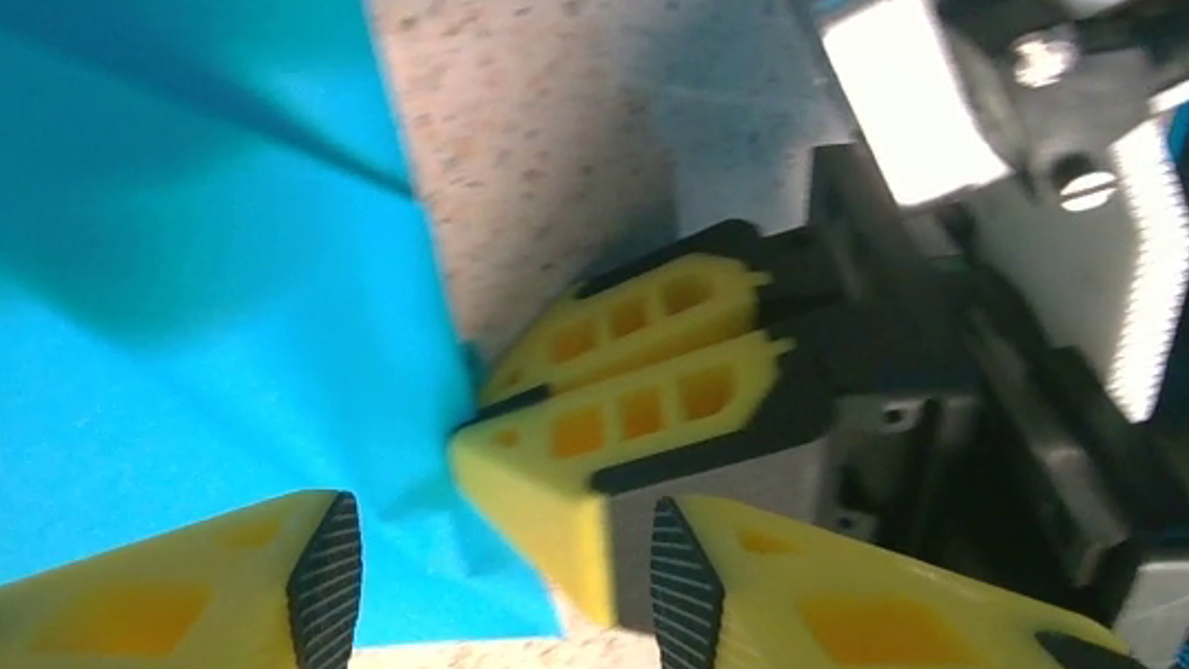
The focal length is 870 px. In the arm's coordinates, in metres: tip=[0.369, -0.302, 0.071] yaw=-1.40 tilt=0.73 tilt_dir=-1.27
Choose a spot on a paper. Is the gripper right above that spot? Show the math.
Paper: pixel (96, 238)
Where the gripper would land: (265, 334)
Offset right in the image ≈ -0.021 m
Offset up in the image ≈ 0.021 m
Image right, in the arm's axes = (cos(yaw), sin(yaw)) = (cos(-1.40), sin(-1.40)) = (0.170, -0.985)
Image up, in the arm's axes = (-sin(yaw), cos(yaw)) = (0.985, 0.170)
Move = offset right * image right + offset up * image up = -0.021 * (0.170, -0.985) + 0.021 * (0.985, 0.170) = (0.017, 0.024) m
Goal = tip + move = (0.369, -0.302) + (0.017, 0.024) = (0.386, -0.278) m
Length of the move = sqrt(0.017^2 + 0.024^2) = 0.029 m
Lined up (within 0.02 m)? 0.029 >= 0.02, so no
